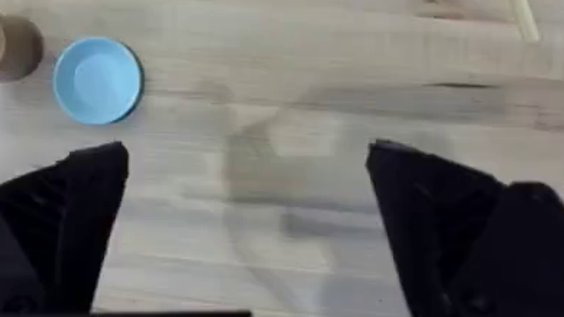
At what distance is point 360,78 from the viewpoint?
47.7 centimetres

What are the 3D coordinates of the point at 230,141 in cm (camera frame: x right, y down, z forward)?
(-4.7, -1.6, 47.7)

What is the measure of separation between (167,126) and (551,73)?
1.136ft

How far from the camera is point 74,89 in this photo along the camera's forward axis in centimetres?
46.1

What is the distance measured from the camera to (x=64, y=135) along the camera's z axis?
0.47 m

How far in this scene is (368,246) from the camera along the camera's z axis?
19.26 inches

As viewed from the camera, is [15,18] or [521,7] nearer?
[15,18]

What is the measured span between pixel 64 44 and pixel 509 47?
0.40 metres

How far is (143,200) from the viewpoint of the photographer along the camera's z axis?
1.569 ft

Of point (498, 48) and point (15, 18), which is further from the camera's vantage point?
point (498, 48)

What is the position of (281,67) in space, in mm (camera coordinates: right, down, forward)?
(-1, -82, 473)

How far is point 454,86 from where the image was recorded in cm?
48.0

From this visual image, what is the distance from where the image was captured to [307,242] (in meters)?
0.49

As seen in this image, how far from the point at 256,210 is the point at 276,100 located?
3.98 inches

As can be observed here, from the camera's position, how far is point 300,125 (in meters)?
0.48

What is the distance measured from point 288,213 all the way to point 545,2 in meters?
0.30

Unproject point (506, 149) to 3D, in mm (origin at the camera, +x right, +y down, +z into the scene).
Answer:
(199, -9, 487)

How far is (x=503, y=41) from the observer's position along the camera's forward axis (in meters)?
0.48

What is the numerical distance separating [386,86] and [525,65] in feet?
0.41

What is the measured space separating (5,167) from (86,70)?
0.12 meters
